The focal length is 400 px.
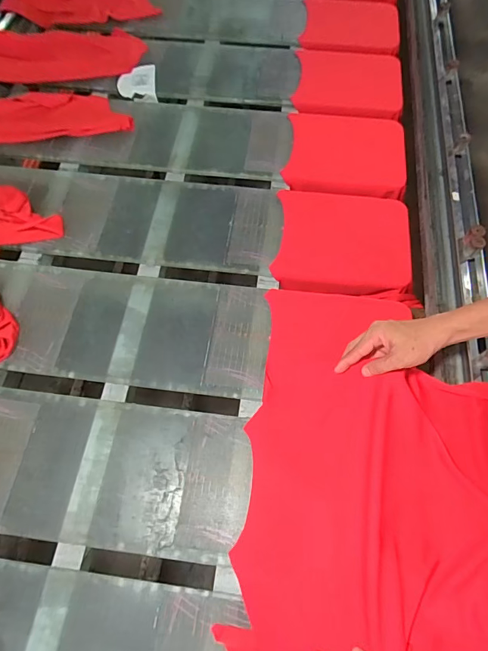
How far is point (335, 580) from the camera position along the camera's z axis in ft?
1.75

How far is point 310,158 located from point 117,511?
0.74 meters

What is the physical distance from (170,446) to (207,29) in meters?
1.02

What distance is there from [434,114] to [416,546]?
846 millimetres

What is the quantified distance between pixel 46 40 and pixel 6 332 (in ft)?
2.59

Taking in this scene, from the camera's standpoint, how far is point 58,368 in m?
0.66

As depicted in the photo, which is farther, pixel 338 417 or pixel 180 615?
pixel 338 417

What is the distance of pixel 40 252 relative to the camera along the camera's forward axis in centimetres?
76.7

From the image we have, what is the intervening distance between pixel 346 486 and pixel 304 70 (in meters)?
0.92

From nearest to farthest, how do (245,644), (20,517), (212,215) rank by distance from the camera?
1. (245,644)
2. (20,517)
3. (212,215)

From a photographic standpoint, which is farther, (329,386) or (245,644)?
(329,386)

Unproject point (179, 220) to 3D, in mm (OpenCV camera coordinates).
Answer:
(-124, -202, 780)

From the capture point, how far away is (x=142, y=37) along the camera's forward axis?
1014 mm

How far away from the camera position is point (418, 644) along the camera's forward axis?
486mm

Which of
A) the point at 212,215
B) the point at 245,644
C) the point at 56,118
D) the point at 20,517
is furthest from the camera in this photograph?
the point at 56,118

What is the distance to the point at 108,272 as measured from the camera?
2.553 feet

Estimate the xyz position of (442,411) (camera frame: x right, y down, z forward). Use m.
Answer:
(0.298, 0.129, 0.599)

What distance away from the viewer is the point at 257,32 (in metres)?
1.01

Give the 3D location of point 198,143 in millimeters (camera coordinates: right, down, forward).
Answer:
(-102, -411, 911)

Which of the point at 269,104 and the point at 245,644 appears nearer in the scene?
the point at 245,644

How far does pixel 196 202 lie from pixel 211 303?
0.23 metres

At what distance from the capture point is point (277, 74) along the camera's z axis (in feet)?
3.08

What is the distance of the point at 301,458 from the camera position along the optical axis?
23.81 inches
